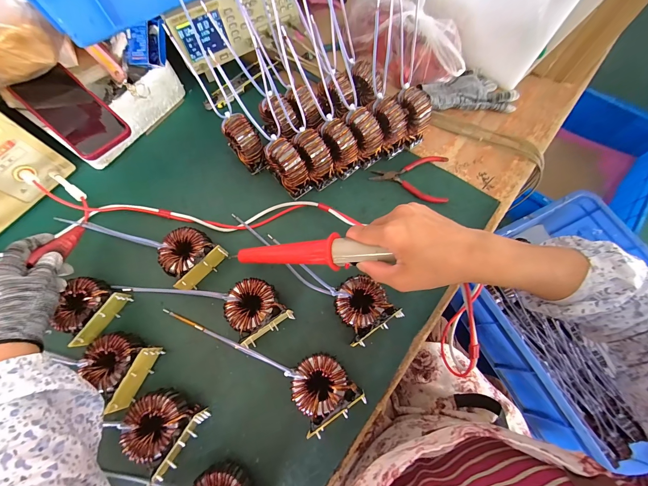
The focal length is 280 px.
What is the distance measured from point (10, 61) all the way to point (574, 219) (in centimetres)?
115.7

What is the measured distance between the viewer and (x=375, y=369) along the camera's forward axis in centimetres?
36.4

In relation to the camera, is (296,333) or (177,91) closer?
(296,333)

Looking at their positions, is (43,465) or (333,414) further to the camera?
(333,414)

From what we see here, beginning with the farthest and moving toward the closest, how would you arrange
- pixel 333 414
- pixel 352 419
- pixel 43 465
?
1. pixel 352 419
2. pixel 333 414
3. pixel 43 465

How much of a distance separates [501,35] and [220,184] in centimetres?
50.9

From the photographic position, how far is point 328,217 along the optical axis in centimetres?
41.8

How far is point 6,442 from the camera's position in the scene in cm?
22.4

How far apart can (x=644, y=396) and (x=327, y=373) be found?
278mm

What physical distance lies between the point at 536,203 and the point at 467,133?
71.6cm

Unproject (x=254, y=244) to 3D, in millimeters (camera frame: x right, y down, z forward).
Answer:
(-103, 2, 420)

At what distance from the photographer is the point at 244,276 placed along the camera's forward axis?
0.41 m

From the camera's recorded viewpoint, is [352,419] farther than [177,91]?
No

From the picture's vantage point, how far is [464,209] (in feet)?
1.44

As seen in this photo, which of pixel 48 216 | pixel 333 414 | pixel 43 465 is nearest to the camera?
pixel 43 465

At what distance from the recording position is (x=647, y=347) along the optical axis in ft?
0.80

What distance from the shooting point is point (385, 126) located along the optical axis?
0.42m

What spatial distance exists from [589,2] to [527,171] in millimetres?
232

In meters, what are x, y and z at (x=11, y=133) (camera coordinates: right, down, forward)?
(-0.417, -0.147, 0.377)

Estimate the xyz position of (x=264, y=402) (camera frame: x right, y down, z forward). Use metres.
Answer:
(-0.074, 0.198, 0.350)

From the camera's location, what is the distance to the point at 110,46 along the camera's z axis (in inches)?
17.66

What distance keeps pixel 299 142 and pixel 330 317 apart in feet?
0.81

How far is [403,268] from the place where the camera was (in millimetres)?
259
